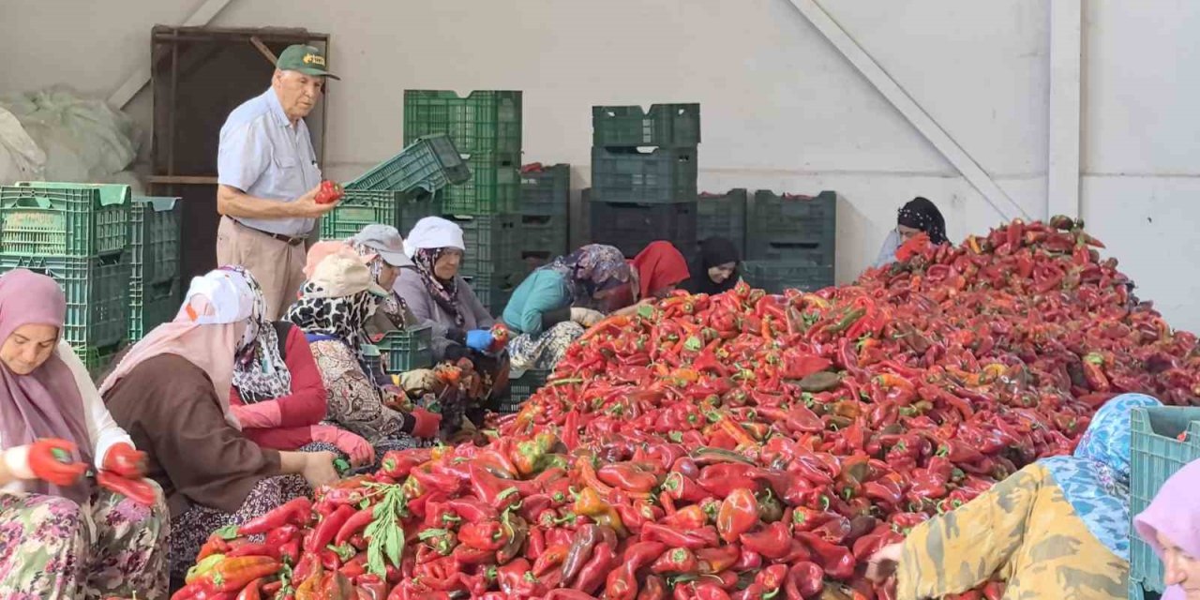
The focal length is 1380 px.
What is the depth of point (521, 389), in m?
6.71
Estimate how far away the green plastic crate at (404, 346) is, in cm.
568.8
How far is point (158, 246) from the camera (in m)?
5.30
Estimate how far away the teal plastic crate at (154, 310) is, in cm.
518.8
